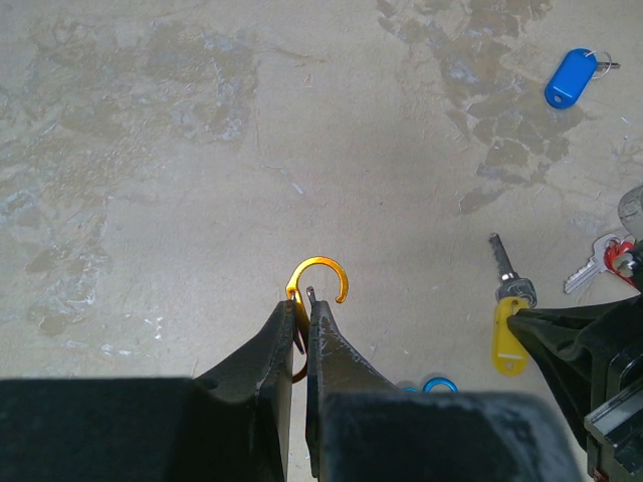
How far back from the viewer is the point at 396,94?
0.261 meters

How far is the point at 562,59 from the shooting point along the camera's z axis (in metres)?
0.273

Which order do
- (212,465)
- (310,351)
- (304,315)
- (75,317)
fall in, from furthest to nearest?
(75,317), (304,315), (310,351), (212,465)

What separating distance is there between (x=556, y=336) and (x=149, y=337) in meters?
0.218

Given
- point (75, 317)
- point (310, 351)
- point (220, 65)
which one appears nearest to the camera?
point (310, 351)

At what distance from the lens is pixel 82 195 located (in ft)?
0.778

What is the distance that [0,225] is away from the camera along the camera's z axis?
0.231 m

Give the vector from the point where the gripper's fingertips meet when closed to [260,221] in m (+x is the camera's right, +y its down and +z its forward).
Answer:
(-0.033, -0.039, 0.095)

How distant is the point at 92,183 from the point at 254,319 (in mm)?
130

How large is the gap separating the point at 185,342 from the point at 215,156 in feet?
0.381

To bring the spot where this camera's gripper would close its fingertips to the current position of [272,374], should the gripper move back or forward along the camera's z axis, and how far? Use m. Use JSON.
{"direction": "back", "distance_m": 0.069}

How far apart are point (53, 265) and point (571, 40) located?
0.376 metres

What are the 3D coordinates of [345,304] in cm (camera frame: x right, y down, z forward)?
(1.1, 3.7, 24.1)

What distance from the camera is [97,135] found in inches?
9.53

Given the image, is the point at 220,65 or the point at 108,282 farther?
the point at 220,65

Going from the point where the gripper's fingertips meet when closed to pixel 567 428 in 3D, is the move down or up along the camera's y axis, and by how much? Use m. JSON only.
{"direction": "down", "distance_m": 0.090}

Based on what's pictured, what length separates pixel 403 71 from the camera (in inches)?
10.36

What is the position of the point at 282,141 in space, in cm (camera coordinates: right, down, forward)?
(-2.8, -6.6, 25.1)

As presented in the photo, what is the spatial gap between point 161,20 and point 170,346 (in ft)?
0.690

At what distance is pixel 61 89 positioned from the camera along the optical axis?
0.800ft

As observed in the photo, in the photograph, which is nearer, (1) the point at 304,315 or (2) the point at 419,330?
(1) the point at 304,315

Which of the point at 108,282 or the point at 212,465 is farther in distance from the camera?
the point at 108,282

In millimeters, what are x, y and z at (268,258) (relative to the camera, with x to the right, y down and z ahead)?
(-36, 9, 241)

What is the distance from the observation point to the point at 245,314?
0.775ft

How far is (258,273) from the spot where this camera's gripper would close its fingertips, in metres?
0.098

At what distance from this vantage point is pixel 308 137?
0.253 m

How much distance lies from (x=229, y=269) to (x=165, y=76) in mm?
132
